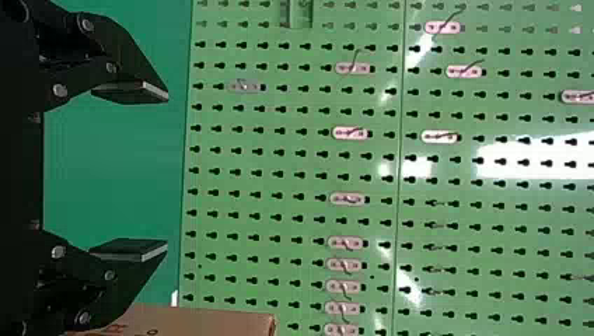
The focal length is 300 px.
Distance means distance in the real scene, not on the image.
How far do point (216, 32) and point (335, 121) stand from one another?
0.387 m

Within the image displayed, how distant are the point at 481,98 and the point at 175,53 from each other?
0.757m

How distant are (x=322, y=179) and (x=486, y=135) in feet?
1.375

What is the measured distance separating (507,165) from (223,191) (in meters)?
0.712

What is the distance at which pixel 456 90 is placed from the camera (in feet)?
2.448

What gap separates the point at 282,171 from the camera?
2.631 feet

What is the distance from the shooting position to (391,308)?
0.752 metres

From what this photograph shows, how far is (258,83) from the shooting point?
777mm

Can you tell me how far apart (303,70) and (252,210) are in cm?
38.0

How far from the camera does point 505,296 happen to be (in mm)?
734

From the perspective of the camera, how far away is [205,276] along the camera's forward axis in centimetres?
78.5

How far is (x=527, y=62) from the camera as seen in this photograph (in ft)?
2.424

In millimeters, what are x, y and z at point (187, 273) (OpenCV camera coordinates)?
(-285, 271, 786)

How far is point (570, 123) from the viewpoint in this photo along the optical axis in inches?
28.70

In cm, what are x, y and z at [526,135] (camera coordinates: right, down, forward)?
(56.4, -8.6, 73.6)

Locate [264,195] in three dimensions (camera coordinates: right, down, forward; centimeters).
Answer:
(-8.2, 6.5, 77.3)

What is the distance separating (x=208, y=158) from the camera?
78.4 cm

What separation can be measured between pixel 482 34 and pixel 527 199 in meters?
0.423
